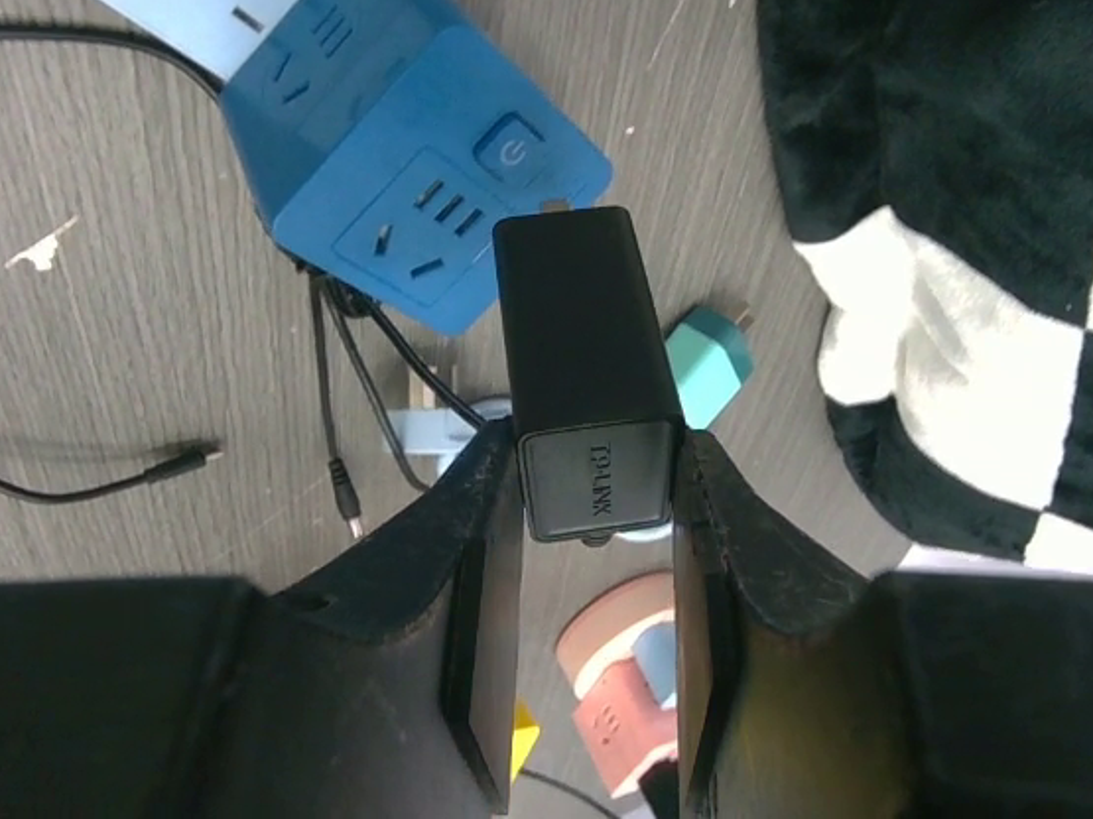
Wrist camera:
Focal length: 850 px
Input: Spin the picture half a turn in its own plane. Which side of the black plug adapter is the blue plug-in socket block seen at (406, 144) on then, right or left?
Output: right
Input: Suppose the black plug adapter gets towed away from the blue plug-in socket block seen at (406, 144). Which side of the black plug adapter is at the back, right or left?
Output: left
